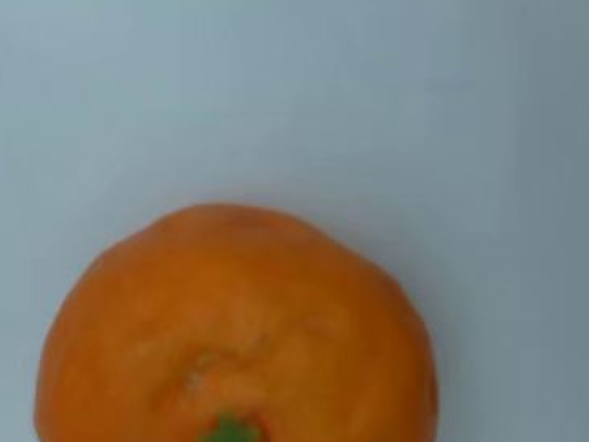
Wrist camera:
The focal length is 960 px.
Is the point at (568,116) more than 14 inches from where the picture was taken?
no
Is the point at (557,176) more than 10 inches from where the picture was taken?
no
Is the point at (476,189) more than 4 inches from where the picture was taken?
yes
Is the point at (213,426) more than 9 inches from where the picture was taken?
no
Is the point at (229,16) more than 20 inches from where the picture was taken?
no
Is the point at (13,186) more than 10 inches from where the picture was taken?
no
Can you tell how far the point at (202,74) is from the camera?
Seen from the camera, the point at (202,74) lies at a depth of 7.9 inches.
